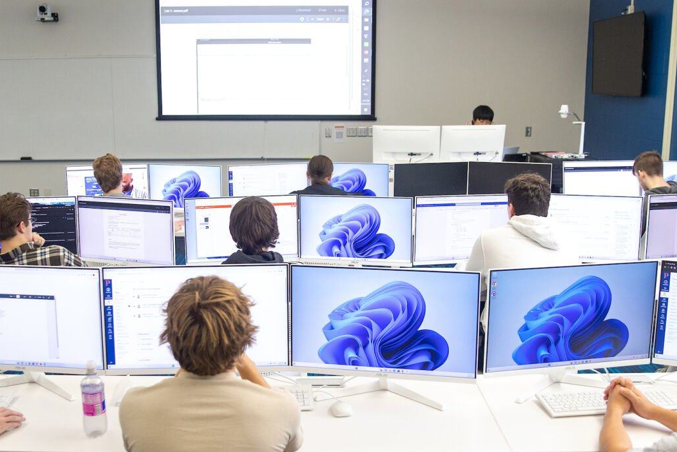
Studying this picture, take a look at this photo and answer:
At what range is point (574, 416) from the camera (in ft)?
7.49

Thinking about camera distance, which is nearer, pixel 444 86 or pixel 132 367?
pixel 132 367

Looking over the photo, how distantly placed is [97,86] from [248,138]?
5.89 feet

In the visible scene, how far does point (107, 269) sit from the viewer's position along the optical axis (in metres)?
2.37

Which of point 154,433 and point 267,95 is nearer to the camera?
point 154,433

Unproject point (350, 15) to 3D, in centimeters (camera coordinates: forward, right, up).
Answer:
(801, 13, 230)

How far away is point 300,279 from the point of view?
2397 millimetres

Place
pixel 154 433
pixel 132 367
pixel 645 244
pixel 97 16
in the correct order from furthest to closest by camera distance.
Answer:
pixel 97 16 → pixel 645 244 → pixel 132 367 → pixel 154 433

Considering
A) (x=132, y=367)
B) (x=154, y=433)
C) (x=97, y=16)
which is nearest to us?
(x=154, y=433)

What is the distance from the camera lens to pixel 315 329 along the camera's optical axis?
7.91 feet

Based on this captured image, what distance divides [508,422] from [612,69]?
5878 millimetres

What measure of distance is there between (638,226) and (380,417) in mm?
2412

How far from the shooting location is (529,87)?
328 inches

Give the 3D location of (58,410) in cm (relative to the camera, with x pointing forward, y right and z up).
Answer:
(229, -91, -60)

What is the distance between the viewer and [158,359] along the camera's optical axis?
243cm

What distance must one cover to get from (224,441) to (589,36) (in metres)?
7.72

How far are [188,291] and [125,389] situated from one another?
2.73ft

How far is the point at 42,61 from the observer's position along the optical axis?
26.4 feet

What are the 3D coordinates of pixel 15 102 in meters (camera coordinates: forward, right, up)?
(8.08, -3.67, 1.40)

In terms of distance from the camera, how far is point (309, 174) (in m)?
4.75

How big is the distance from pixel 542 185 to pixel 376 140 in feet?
8.35

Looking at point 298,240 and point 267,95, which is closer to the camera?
point 298,240

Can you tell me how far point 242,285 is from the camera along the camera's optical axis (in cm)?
240
